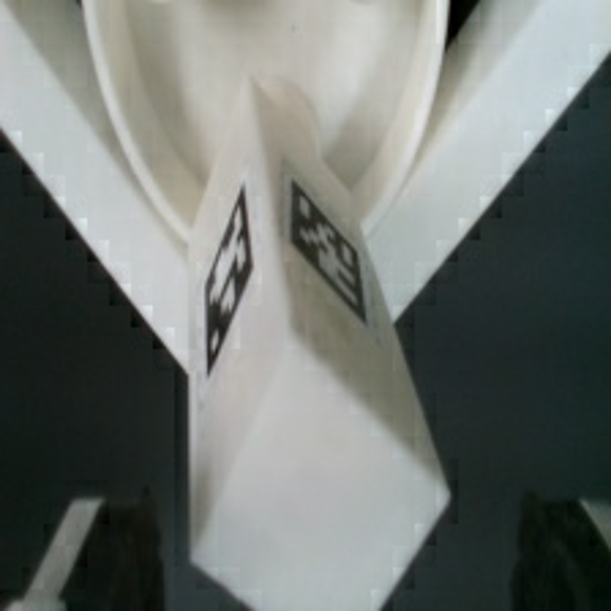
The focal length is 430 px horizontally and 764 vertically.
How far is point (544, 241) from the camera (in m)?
0.172
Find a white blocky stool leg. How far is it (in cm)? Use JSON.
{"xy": [317, 478], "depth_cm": 7.8}
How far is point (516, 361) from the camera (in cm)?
19.0
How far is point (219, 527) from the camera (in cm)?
8.1
